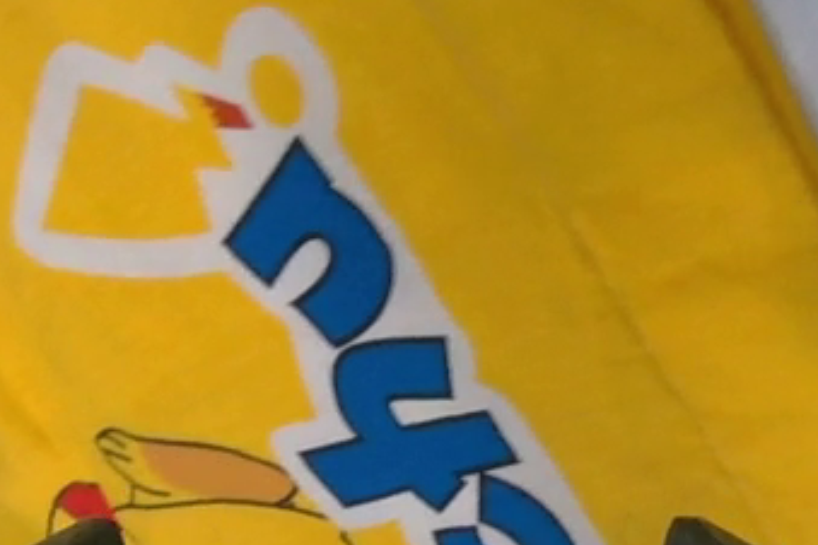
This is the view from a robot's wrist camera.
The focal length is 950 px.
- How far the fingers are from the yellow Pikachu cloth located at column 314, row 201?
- 4.1 in
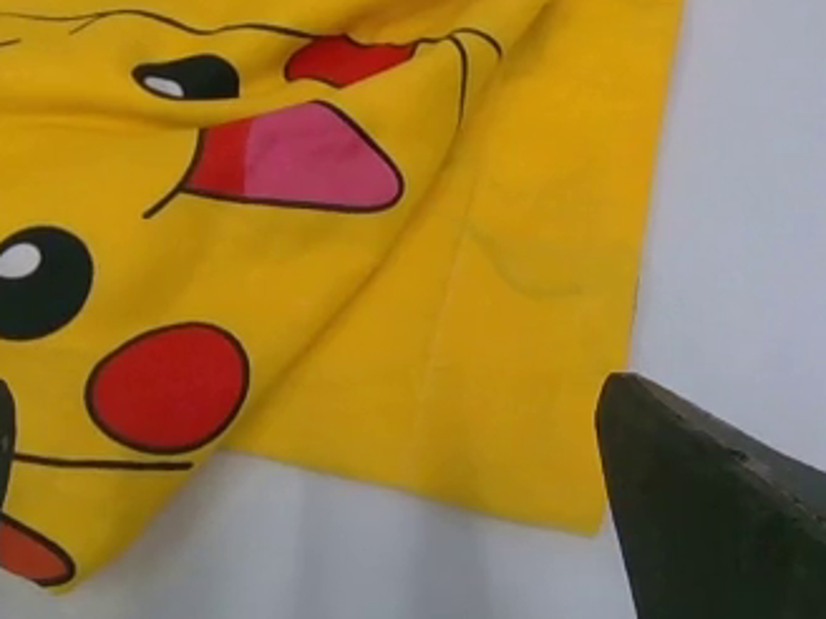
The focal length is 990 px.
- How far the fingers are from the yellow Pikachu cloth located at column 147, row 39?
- 5.8 in
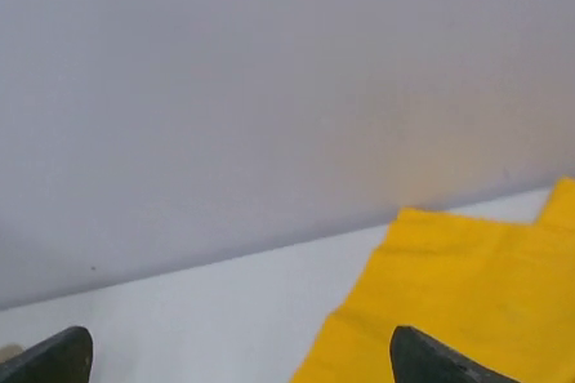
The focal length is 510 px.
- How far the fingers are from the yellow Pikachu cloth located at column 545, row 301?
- 17.3 in
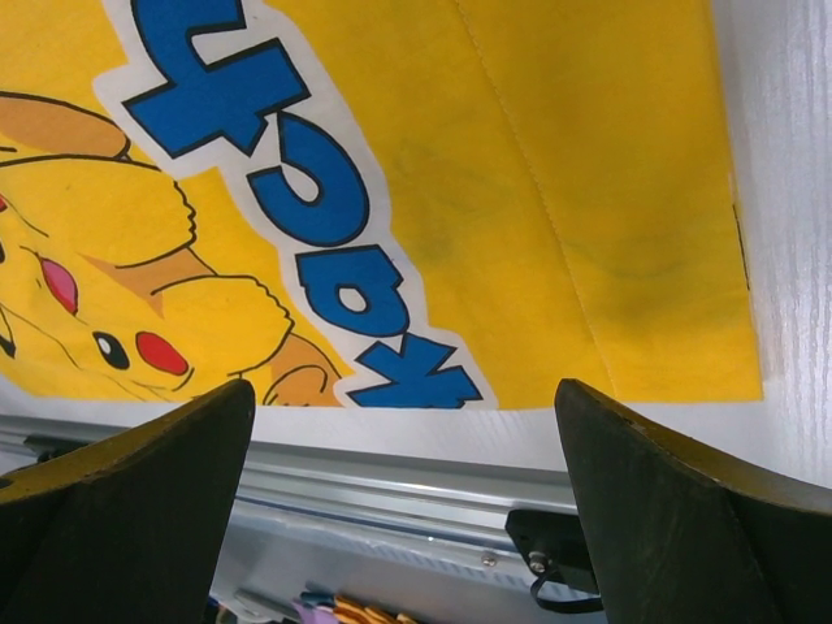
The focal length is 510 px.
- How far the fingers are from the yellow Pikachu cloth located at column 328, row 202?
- 2.6 in
